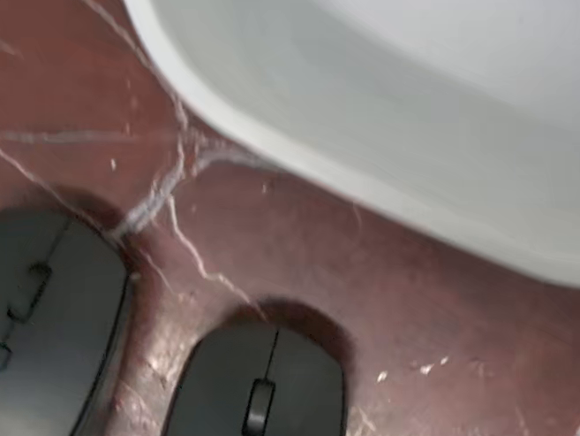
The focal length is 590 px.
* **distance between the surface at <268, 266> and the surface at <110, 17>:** 92 millimeters
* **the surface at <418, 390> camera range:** 198 millimeters
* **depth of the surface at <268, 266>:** 204 millimeters
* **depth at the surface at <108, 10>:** 209 millimeters
